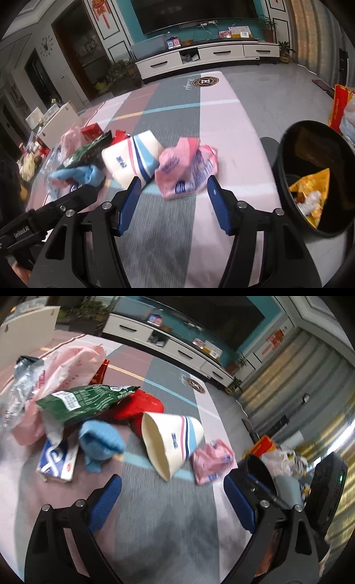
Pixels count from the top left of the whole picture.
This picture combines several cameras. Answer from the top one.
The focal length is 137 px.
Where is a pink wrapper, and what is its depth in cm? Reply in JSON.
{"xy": [186, 171], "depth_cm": 14.6}
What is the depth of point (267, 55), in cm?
124.4
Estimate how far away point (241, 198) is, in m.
0.145
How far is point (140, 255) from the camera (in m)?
0.124
